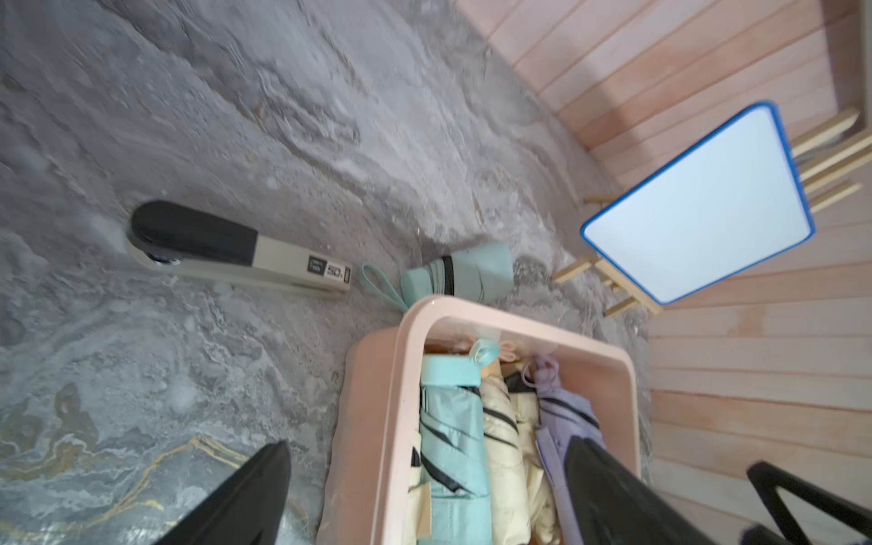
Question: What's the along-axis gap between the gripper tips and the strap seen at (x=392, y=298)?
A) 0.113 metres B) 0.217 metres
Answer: B

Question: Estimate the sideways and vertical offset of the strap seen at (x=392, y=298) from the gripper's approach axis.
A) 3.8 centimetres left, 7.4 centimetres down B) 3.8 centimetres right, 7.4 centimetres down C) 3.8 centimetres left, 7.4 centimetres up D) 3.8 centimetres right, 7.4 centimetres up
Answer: A

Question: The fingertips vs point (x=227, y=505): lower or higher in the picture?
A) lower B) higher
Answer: B

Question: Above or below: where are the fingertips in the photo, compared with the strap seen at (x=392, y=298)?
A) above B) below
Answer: B

